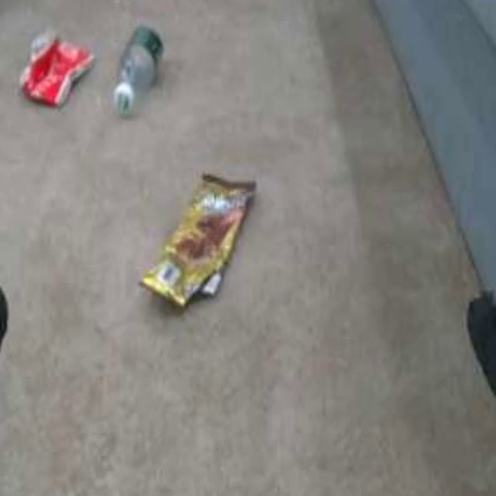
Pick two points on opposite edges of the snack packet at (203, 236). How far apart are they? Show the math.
Physical size ≈ 7.2 cm
Edges: (180, 223), (231, 253)
Apparent size = sqrt((231 - 180)^2 + (253 - 223)^2) = 59 px
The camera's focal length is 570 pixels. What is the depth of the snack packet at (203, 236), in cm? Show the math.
Depth = focal length * physical size / apparent size = 570 * 7.2 / 59 = 69.6 cm
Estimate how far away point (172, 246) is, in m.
0.672
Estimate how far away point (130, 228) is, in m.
0.728
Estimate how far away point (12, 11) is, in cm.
130.7
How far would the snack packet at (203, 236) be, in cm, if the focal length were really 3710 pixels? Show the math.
Depth = focal length * physical size / apparent size = 3710 * 7.2 / 59 = 452.7 cm
